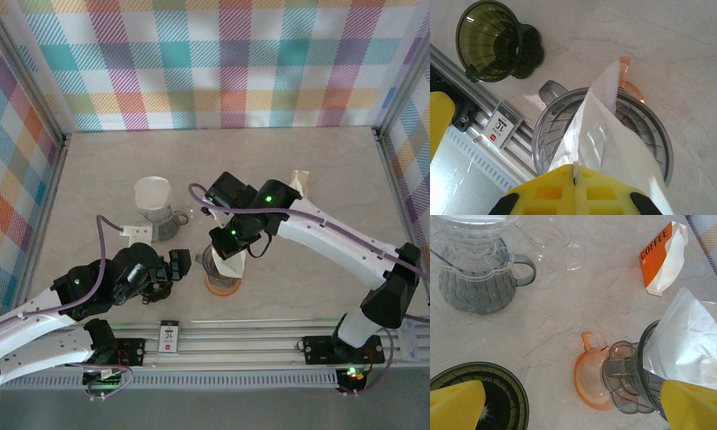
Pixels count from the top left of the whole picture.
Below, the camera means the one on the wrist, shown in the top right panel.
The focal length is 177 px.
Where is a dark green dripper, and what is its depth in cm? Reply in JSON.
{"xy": [497, 40], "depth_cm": 28.3}
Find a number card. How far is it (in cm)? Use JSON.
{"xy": [502, 123], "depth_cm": 33.3}
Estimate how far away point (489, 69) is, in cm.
26.9
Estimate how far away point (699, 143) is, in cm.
25.8
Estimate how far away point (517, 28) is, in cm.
21.8
